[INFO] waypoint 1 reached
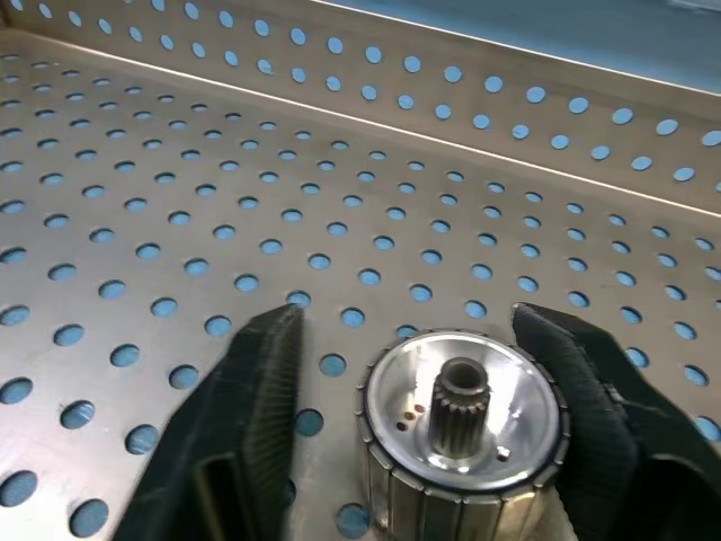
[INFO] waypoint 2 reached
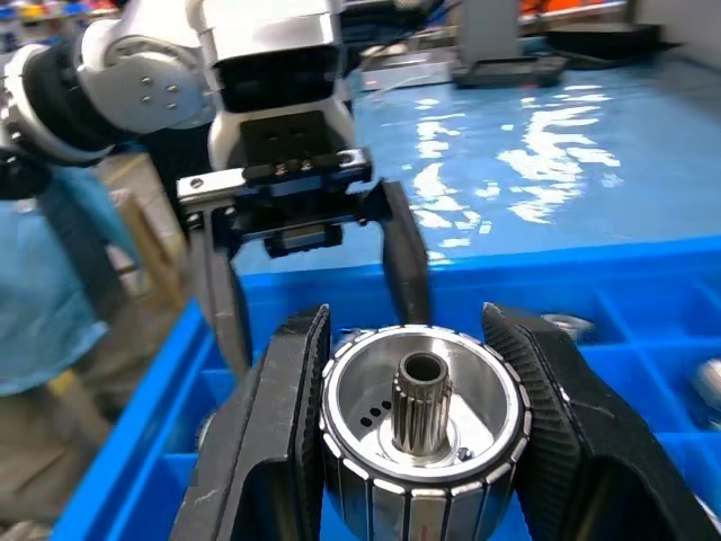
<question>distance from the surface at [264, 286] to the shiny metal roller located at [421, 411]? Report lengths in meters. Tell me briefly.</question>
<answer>About 0.198 m.</answer>
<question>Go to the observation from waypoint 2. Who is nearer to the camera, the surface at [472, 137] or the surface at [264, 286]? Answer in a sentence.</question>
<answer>The nearer one is the surface at [264, 286].</answer>
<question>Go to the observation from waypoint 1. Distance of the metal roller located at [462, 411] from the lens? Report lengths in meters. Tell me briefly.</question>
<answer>0.069 m, roughly.</answer>
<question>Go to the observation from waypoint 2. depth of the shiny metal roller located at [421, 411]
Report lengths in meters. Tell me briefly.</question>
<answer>0.067 m or so.</answer>
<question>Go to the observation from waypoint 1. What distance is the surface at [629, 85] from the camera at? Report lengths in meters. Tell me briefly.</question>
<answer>About 0.150 m.</answer>
